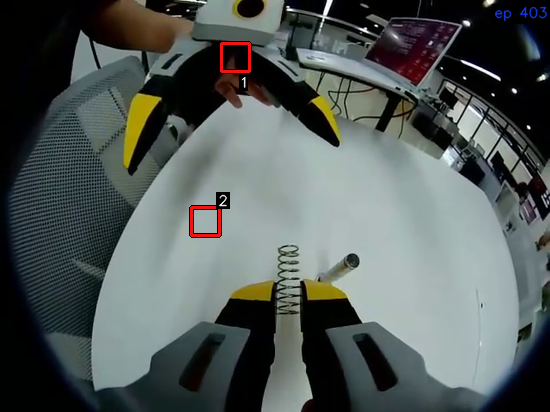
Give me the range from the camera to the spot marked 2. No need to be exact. Roughly 18 cm.
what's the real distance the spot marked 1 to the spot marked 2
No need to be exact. Roughly 17 cm.
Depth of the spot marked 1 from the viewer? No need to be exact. Roughly 14 cm.
